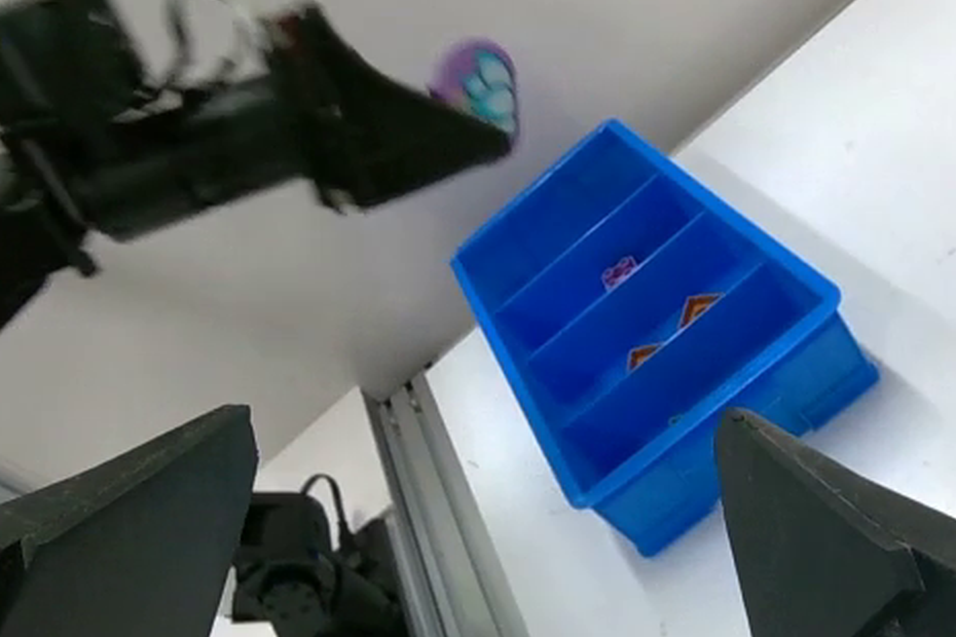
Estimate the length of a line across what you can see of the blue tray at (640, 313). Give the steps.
True span ≈ 19.4 cm
Opposite edges: (528, 418), (763, 235)
Span in the image = √((763 − 528)² + (418 − 235)²) = 298 px
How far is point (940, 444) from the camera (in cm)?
45.0
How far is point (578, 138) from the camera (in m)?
0.80
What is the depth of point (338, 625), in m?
0.57
